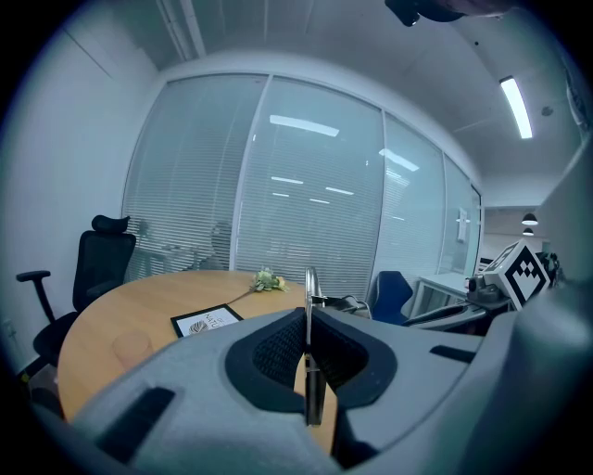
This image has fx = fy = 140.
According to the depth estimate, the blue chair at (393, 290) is 101.4 cm from the camera.
